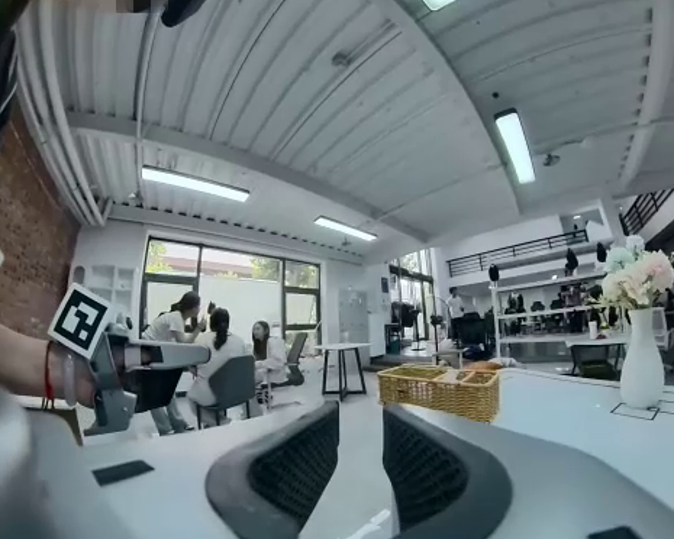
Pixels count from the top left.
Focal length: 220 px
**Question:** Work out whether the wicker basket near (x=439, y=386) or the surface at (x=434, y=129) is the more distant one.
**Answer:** the surface at (x=434, y=129)

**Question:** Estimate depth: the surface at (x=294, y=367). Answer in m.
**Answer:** 2.472 m

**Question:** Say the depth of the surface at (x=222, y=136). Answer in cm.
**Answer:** 206.0 cm

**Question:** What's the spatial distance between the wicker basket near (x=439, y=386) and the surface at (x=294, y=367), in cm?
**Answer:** 238.1 cm

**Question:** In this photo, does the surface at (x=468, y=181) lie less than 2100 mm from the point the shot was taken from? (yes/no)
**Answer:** no

